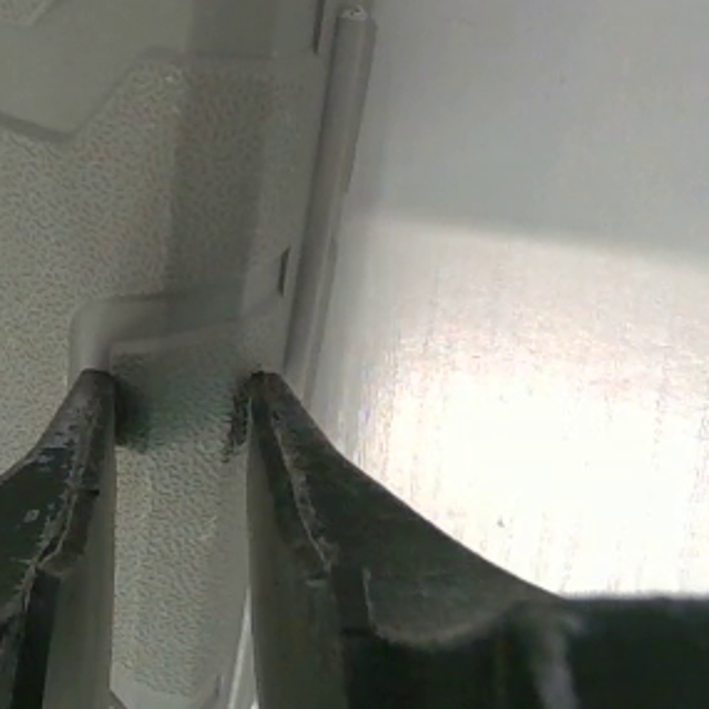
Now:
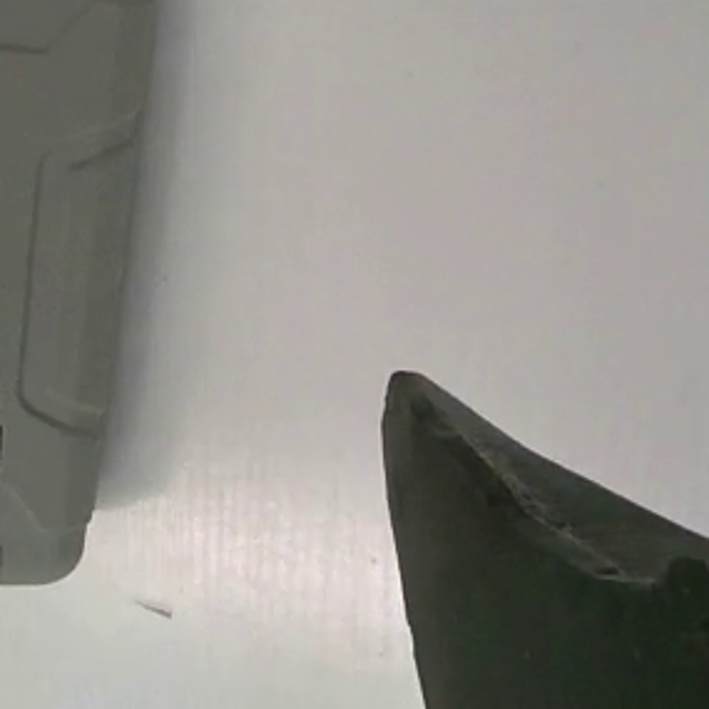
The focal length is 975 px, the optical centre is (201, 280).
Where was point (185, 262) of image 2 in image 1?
hidden
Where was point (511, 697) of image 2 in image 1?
on the gripper
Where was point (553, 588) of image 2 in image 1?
on the gripper
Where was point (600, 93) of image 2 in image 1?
out of view
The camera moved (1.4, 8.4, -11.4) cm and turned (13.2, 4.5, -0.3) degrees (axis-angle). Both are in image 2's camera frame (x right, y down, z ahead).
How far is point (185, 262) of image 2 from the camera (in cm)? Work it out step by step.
Match in image 1: hidden, so can't triangulate
Depth ≈ 29.7 cm
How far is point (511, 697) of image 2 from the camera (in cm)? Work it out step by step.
Match in image 1: it moves with the camera, so can't triangulate
Depth ≈ 9.0 cm
